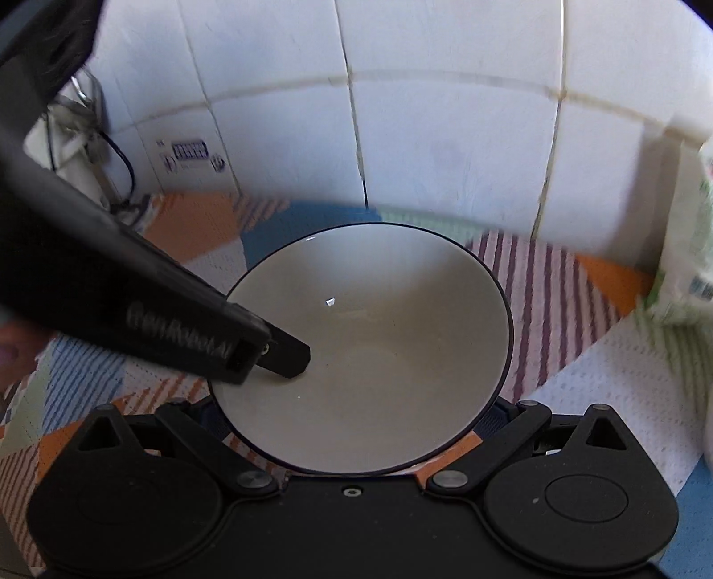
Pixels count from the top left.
Operator: What distance is the spot at (585,345) from the camera at? (Unit: cm) Roughly is fine. Spell it out.
Robot: eighteen centimetres
Operator: Find the real distance, not the image one, between the spot at (372,189) and the spot at (522,385). (Unit: cm) Roughly is fine. Spell it out.
Robot: twenty centimetres
Operator: Depth to the spot at (300,40), please. (Unit: cm) Roughly is fine. Spell it out.
Robot: nineteen centimetres
Operator: For this image, is the spot at (434,348) less than 8 centimetres away from the camera?
Robot: no
Operator: distance from camera to the spot at (343,361)? (Unit: cm) Roughly is fine. Spell it out.
Robot: sixteen centimetres
Operator: The spot at (434,348) from the spot at (300,40), distance? (Unit: cm) Roughly is fine. Spell it out.
Robot: twenty-four centimetres
